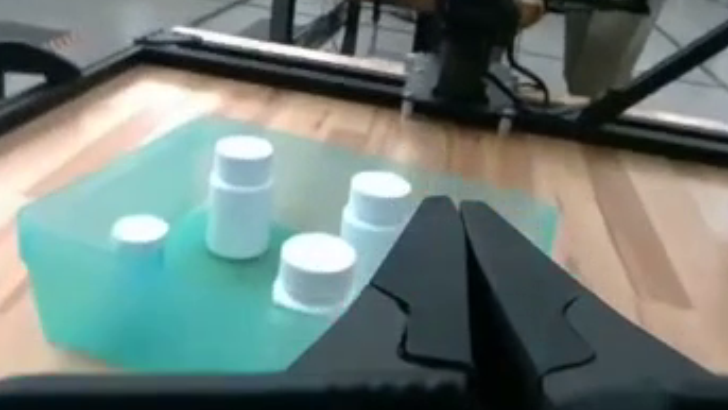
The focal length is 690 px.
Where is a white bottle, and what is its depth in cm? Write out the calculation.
Position in the image: (240, 173)
Edges: (237, 260), (243, 137)
Size in the image = √((243 − 237)² + (260 − 137)²) = 123 px
True size ≈ 8.0 cm
Distance = focal length × true size ÷ size in the image = 690 × 8.0 ÷ 123 = 44.9 cm
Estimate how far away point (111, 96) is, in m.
0.680
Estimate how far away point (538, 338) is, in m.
0.065
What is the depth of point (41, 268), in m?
0.333
